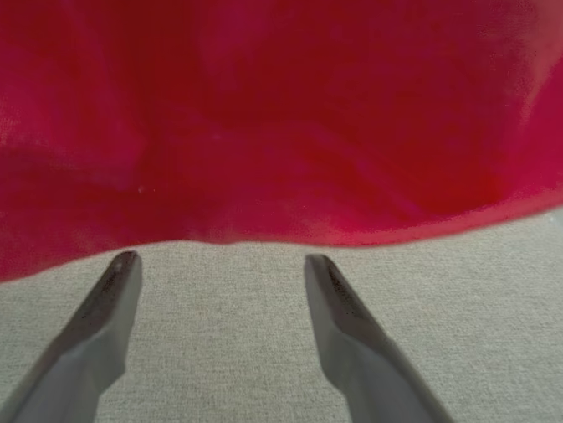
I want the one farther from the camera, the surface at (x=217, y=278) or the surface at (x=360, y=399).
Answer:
the surface at (x=217, y=278)
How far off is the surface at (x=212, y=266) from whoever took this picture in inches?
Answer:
The camera is 10.5 in from the surface at (x=212, y=266).
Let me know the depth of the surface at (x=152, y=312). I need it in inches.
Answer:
Roughly 9.0 in.
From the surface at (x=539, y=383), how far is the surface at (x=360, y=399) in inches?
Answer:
Somewhere around 8.0 in.
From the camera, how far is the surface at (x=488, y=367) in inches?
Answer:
About 9.3 in from the camera.
